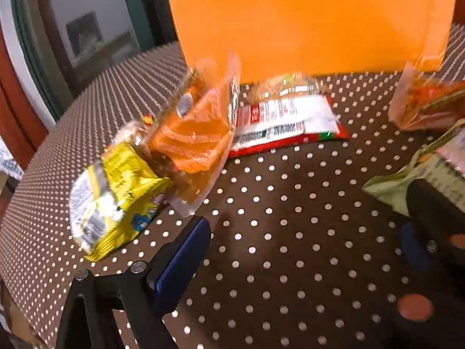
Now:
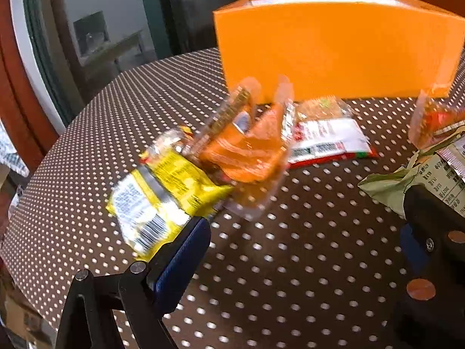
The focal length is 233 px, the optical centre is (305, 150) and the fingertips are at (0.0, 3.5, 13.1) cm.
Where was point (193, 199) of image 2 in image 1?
[127, 193]
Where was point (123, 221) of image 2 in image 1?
[72, 218]
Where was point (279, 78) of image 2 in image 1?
[229, 55]
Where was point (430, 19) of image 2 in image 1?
out of view
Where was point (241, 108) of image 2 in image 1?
[187, 90]
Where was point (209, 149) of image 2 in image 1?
[156, 138]
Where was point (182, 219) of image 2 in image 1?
[117, 215]
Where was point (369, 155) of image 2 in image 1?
[336, 136]
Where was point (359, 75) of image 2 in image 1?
[334, 50]
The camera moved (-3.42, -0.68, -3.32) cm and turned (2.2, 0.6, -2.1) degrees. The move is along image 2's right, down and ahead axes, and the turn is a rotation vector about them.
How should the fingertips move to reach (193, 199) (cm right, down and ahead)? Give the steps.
Match in image 1: (127, 193)
Lens distortion: too large to triangulate
Estimated depth: about 14.0 cm
Right of the camera: about -7.5 cm
Down from the camera: about 3.2 cm
Offset = (right, down, depth) - fingertips = (-7.5, 3.2, 14.0) - (0.0, 3.5, 13.1) = (-7.5, -0.3, 0.9) cm
Between the fingers? no
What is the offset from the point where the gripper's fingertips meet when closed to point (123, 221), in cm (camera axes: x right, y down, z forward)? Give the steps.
Match in image 1: (72, 218)
Lens distortion: too large to triangulate
Estimated depth: about 12.6 cm
Right of the camera: about -13.3 cm
Down from the camera: about 5.2 cm
Offset = (right, down, depth) - fingertips = (-13.3, 5.2, 12.6) - (0.0, 3.5, 13.1) = (-13.3, 1.7, -0.5) cm
Between the fingers? no
